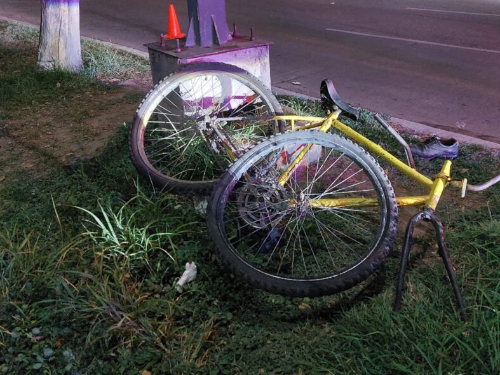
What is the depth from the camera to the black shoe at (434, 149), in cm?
367.4
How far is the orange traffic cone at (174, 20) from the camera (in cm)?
534.0
